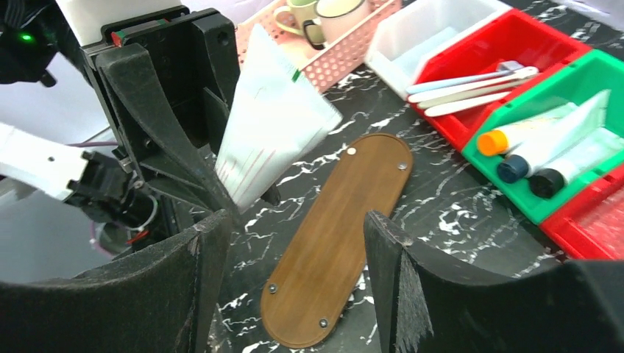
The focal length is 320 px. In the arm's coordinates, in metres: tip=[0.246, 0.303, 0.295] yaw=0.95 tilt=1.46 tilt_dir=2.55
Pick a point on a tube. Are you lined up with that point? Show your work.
Tube: pixel (555, 137)
Going straight down, the gripper lands at: (376, 319)
Error right in the picture ~ 0.226 m
Error up in the picture ~ 0.157 m
Picture right, in the arm's axes = (cos(yaw), sin(yaw)) = (cos(0.95), sin(0.95)) = (0.582, 0.813)
Picture up, in the arm's axes = (-sin(yaw), cos(yaw)) = (-0.813, 0.582)
Move = error right * picture right + error up * picture up = 0.226 * (0.582, 0.813) + 0.157 * (-0.813, 0.582) = (0.004, 0.275) m
Target = tip + move = (0.246, 0.303) + (0.004, 0.275) = (0.250, 0.578) m
Distance to move = sqrt(0.004**2 + 0.275**2) = 0.275 m
Lined up (within 0.02 m)? 0.275 >= 0.02, so no
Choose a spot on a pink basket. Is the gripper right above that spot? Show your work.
Pink basket: pixel (326, 65)
Going straight down, the gripper lands at: (376, 319)
Error right in the picture ~ -0.026 m
Error up in the picture ~ 0.381 m
Picture right, in the arm's axes = (cos(yaw), sin(yaw)) = (cos(0.95), sin(0.95)) = (0.582, 0.813)
Picture up, in the arm's axes = (-sin(yaw), cos(yaw)) = (-0.813, 0.582)
Move = error right * picture right + error up * picture up = -0.026 * (0.582, 0.813) + 0.381 * (-0.813, 0.582) = (-0.325, 0.201) m
Target = tip + move = (0.246, 0.303) + (-0.325, 0.201) = (-0.079, 0.504) m
Distance to move = sqrt((-0.325)**2 + 0.201**2) = 0.382 m
Lined up (within 0.02 m)? 0.382 >= 0.02, so no
